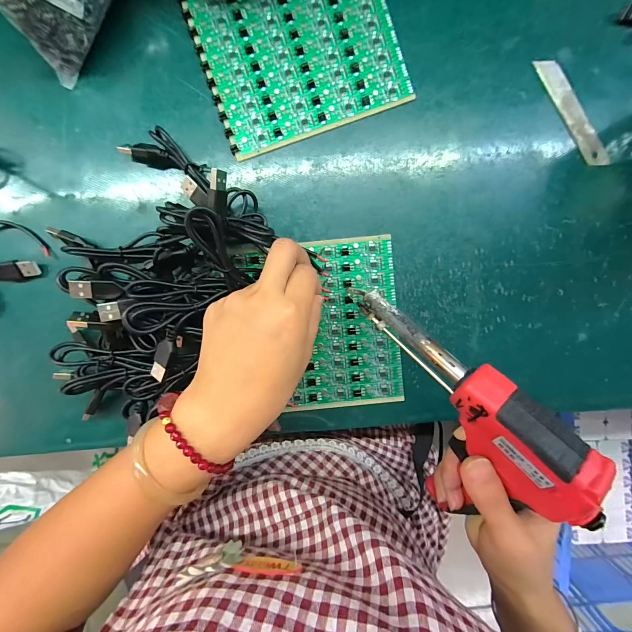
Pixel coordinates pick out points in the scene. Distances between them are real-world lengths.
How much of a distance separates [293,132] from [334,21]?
91 mm

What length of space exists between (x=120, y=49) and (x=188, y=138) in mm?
91

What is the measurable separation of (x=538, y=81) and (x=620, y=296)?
19.4 centimetres

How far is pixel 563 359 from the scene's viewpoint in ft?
0.900

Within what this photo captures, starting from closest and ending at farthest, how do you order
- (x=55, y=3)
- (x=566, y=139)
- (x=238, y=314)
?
(x=238, y=314) < (x=55, y=3) < (x=566, y=139)

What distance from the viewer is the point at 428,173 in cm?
26.1

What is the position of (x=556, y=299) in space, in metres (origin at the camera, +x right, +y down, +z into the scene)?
(0.206, -0.014, 0.268)

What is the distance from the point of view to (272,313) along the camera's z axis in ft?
0.609

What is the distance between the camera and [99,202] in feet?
0.855

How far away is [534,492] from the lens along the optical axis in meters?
0.180

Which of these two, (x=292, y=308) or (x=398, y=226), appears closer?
(x=292, y=308)

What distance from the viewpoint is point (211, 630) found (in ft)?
0.494

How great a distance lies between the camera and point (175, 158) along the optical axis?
247 millimetres

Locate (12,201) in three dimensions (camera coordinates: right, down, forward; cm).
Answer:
(-25.4, -9.6, 26.3)

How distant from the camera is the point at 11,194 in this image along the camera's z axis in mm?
262

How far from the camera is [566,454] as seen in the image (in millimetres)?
162

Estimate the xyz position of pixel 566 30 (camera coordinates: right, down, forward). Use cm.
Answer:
(20.3, -23.1, 25.4)

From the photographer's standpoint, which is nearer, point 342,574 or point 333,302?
point 342,574

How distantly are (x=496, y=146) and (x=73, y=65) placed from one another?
347 mm

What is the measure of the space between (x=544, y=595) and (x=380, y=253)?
265mm

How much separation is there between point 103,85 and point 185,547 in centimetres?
37.0

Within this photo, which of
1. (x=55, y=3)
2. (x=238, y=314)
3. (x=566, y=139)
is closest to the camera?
(x=238, y=314)

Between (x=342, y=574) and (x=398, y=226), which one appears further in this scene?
(x=398, y=226)
